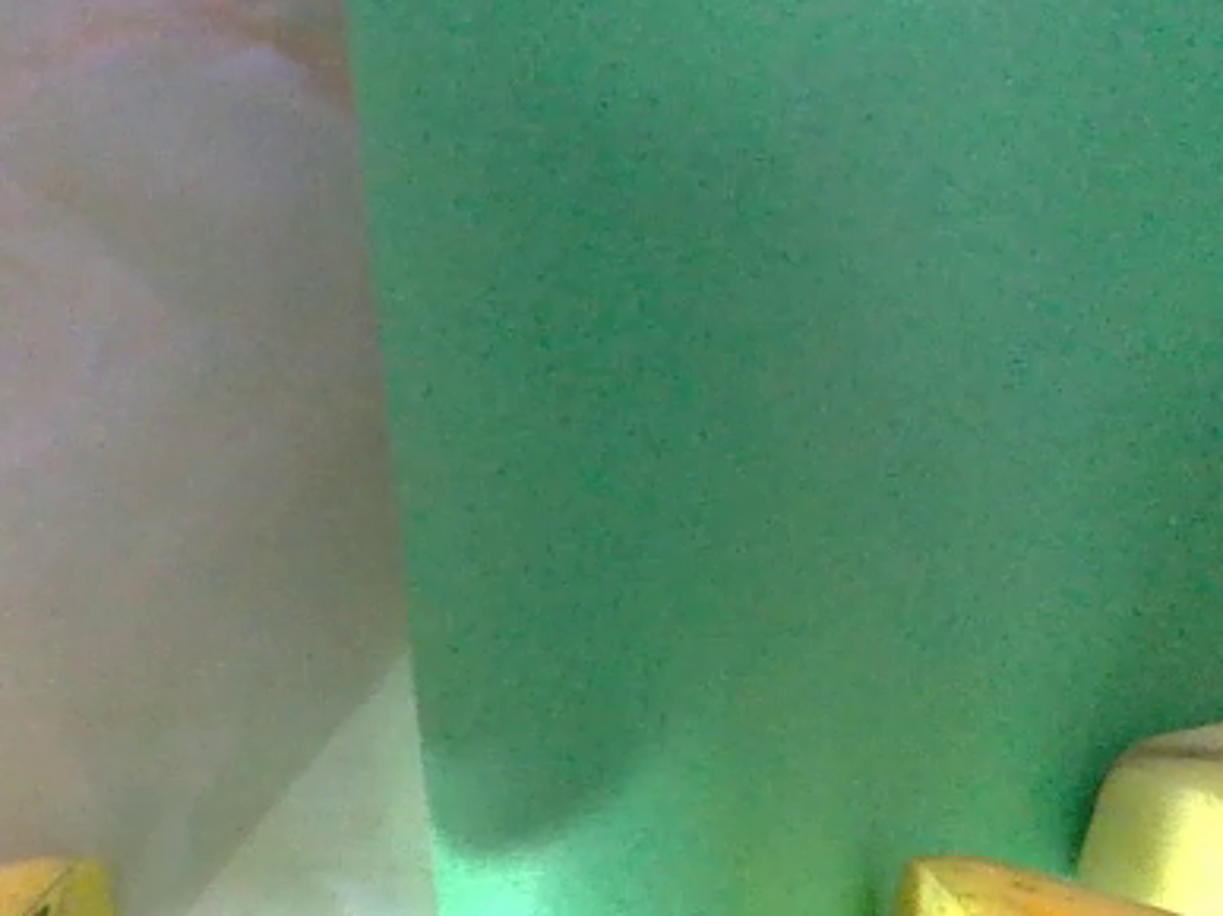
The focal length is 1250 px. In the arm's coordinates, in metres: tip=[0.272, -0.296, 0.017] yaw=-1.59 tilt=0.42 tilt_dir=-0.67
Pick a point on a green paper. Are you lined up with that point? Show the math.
Green paper: at (873, 86)
Where the gripper would land: (497, 838)
Error right in the picture ≈ 0.027 m
Error up in the picture ≈ 0.057 m
Picture right, in the arm's axes = (cos(yaw), sin(yaw)) = (cos(-1.59), sin(-1.59)) = (-0.019, -1.000)
Picture up, in the arm's axes = (-sin(yaw), cos(yaw)) = (1.000, -0.019)
Move = error right * picture right + error up * picture up = 0.027 * (-0.019, -1.000) + 0.057 * (1.000, -0.019) = (0.056, -0.028) m
Target = tip + move = (0.272, -0.296) + (0.056, -0.028) = (0.328, -0.324) m
Length of the move = sqrt(0.056^2 + (-0.028)^2) = 0.063 m
Lined up (within 0.02 m)? 0.063 >= 0.02, so no
